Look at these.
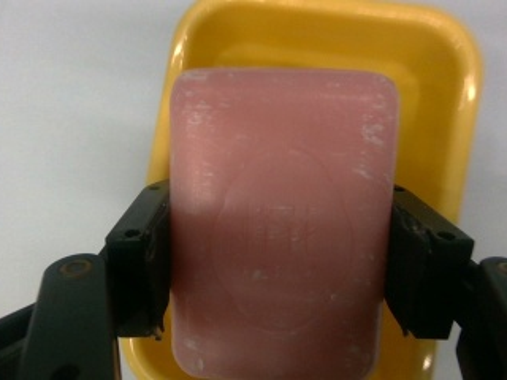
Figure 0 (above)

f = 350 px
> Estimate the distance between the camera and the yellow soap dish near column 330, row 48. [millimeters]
I'd estimate 118 mm.
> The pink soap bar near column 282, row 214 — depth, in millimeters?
Depth: 67 mm.
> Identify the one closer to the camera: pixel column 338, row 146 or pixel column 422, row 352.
The nearer one is pixel column 338, row 146.
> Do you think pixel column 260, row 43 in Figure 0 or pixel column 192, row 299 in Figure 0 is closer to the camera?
I'd say pixel column 192, row 299 in Figure 0.
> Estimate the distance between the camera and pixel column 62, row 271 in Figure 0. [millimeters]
61 mm or so.
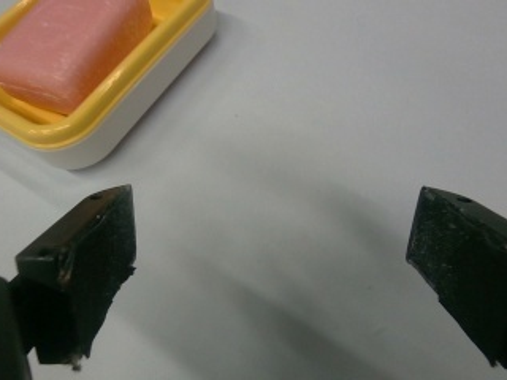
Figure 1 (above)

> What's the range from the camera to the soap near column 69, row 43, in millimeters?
The depth is 158 mm.
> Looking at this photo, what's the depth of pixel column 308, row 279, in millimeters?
About 146 mm from the camera.
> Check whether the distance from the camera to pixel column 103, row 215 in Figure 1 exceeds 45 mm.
yes
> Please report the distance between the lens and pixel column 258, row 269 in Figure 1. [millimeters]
It's about 149 mm away.
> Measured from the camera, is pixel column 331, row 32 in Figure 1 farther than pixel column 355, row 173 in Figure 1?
yes
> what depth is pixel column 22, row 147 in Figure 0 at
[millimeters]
Its depth is about 146 mm.
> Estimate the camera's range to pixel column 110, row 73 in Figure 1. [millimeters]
Around 165 mm.
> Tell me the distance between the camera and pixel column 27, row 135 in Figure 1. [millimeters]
Depth: 143 mm.
